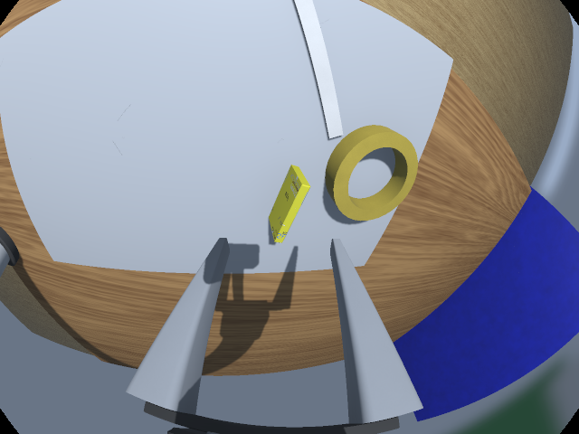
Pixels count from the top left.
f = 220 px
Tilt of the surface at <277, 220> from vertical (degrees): 0 degrees
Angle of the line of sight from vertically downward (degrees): 40 degrees
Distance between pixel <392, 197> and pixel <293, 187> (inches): 4.9 inches
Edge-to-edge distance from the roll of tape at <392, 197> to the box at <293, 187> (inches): 1.2 inches
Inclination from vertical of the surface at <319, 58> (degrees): 90 degrees
